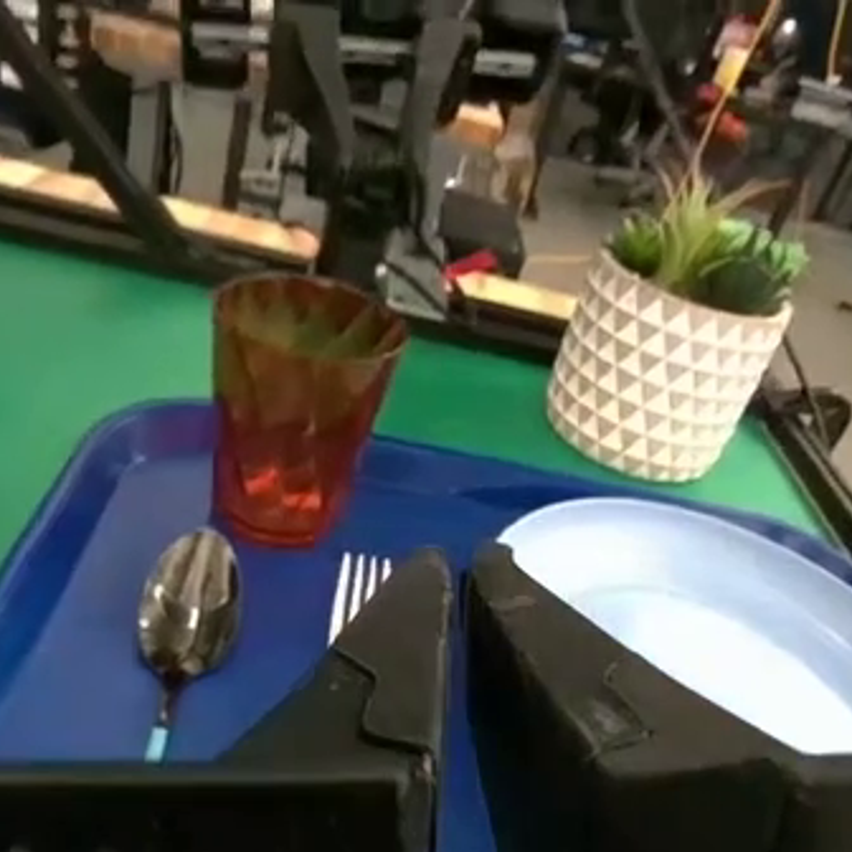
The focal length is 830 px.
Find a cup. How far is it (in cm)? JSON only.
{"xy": [313, 379], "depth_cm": 33.7}
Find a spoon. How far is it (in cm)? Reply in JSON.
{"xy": [188, 592], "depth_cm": 33.0}
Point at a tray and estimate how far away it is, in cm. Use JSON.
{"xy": [44, 688], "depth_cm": 31.1}
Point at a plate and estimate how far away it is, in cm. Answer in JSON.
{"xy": [736, 617], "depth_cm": 42.9}
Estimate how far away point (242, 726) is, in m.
0.316
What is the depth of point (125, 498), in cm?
41.4
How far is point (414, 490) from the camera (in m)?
0.476
